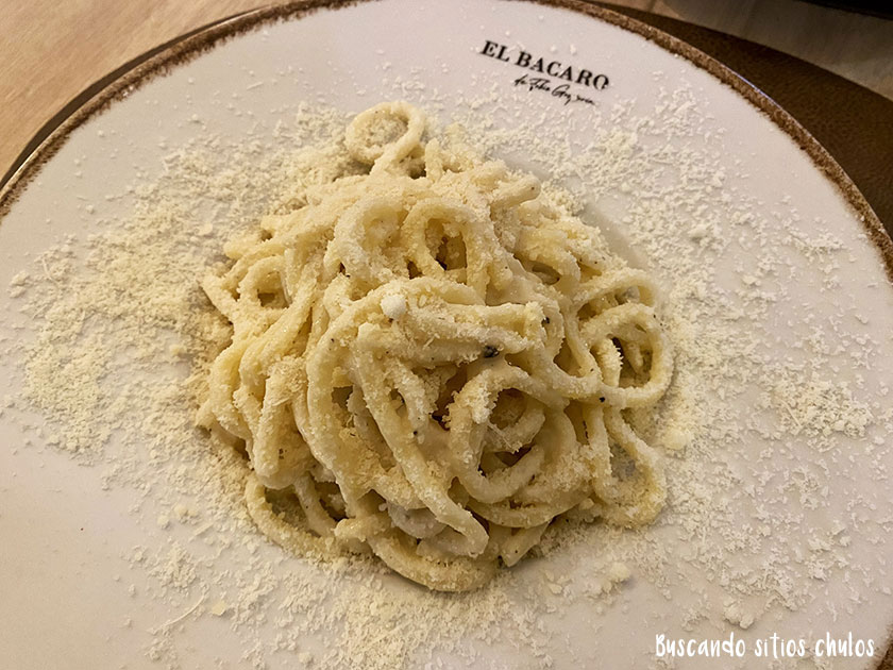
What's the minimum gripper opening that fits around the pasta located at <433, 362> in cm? 14.5
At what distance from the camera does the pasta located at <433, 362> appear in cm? 29.1
